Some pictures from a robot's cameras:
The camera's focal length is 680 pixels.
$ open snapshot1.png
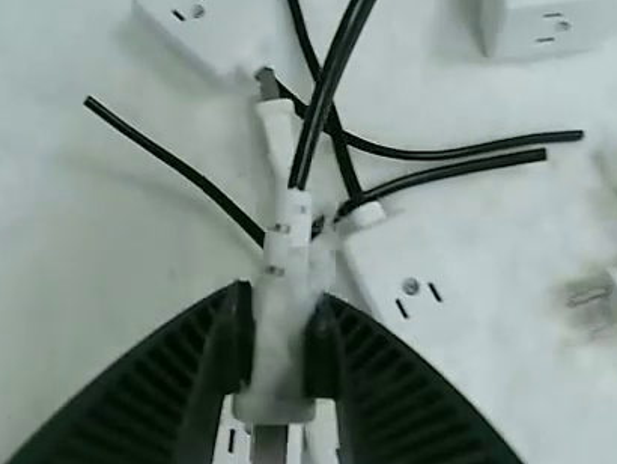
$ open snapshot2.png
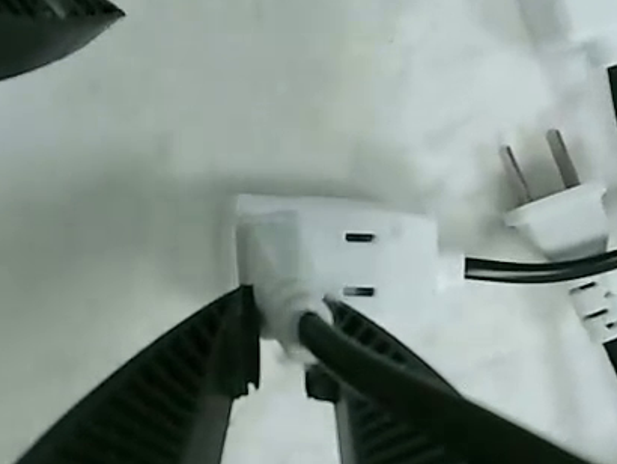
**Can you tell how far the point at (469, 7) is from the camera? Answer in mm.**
Around 168 millimeters

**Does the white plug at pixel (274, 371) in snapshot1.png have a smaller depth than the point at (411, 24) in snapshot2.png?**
Yes

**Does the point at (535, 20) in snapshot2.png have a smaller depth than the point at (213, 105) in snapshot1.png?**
Yes

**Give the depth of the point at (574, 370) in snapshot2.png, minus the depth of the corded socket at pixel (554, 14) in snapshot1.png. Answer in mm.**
-62 millimeters

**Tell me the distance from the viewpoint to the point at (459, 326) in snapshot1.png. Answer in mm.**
Around 208 millimeters

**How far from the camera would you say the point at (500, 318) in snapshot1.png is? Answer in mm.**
Around 229 millimeters

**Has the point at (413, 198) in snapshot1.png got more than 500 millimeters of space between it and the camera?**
No

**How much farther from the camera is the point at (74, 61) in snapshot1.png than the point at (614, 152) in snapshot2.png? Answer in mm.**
102 millimeters

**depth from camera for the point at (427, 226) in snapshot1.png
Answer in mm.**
Around 242 millimeters

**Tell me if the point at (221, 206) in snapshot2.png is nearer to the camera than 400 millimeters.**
Yes

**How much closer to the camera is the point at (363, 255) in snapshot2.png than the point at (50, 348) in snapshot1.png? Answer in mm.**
91 millimeters

